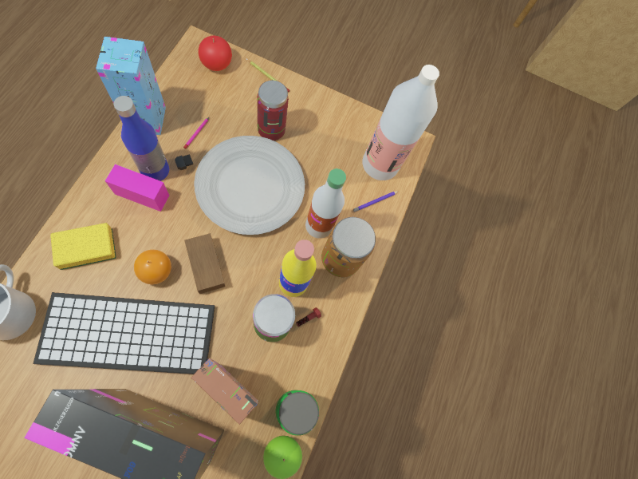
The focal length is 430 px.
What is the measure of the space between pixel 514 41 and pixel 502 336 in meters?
1.38

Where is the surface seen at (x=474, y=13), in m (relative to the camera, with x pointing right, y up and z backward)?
(0.736, 1.068, -2.041)

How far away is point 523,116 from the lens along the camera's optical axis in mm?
1879

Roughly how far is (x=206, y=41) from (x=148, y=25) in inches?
40.08

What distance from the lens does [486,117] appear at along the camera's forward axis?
185.1 centimetres

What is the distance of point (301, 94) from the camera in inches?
41.00

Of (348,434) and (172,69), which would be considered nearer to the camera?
(172,69)

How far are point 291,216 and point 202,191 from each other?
0.637ft

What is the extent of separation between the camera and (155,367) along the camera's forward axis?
2.594 ft

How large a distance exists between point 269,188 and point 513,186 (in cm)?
121.2

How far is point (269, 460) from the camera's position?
731 mm

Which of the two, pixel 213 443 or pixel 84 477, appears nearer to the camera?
pixel 213 443

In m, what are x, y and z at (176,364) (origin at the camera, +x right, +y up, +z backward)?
(-0.262, -0.229, -0.795)

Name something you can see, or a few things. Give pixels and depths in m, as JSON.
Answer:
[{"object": "box", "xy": [225, 390], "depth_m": 0.638}, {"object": "bottle", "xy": [297, 269], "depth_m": 0.723}, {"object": "jar", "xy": [297, 412], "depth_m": 0.716}, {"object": "block", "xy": [137, 188], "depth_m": 0.847}]

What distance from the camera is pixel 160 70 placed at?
3.319 ft

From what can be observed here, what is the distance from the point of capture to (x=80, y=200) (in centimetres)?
88.7

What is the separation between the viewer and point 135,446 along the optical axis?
1.639 ft
